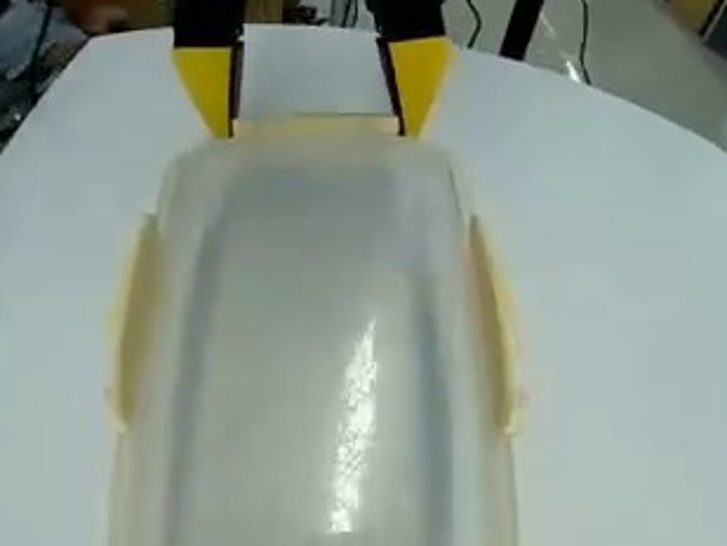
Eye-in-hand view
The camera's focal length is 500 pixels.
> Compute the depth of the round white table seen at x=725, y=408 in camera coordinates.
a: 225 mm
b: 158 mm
a
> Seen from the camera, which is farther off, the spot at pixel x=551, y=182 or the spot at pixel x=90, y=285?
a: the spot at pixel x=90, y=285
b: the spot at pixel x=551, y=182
b
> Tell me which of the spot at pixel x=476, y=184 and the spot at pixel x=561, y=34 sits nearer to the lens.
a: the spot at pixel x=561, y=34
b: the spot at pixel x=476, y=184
b
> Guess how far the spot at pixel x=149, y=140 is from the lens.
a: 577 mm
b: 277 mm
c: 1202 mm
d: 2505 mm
b
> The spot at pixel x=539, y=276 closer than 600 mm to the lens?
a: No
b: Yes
b
